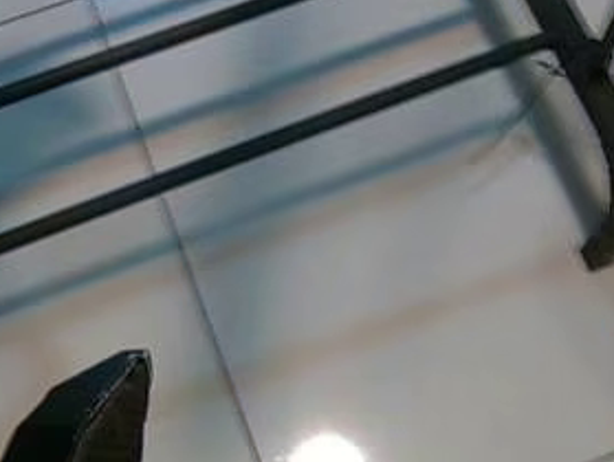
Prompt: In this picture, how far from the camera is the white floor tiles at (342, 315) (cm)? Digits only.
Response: 70.3

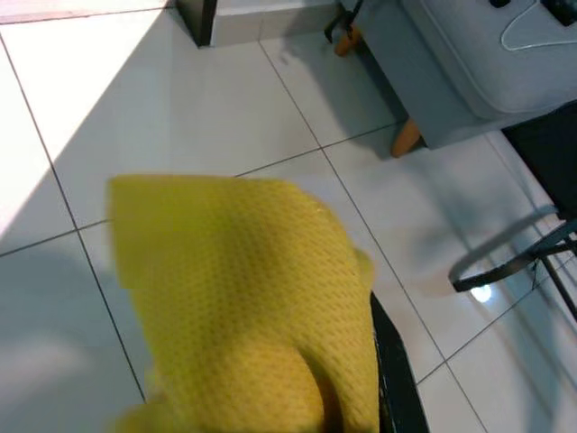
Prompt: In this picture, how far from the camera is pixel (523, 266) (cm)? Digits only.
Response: 80.7

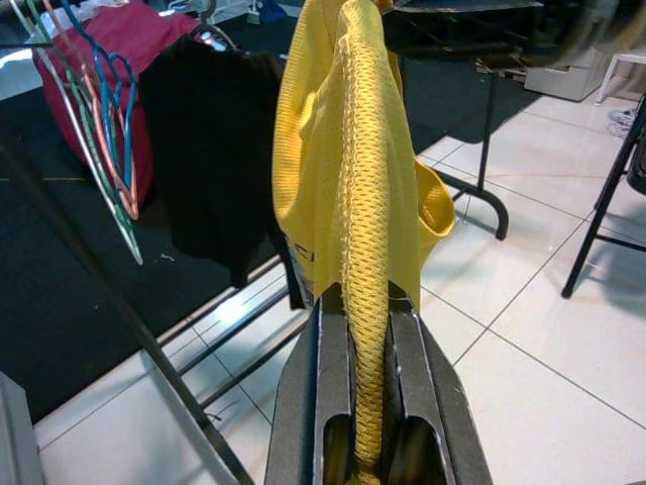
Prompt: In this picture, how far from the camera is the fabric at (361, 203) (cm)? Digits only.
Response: 8.4

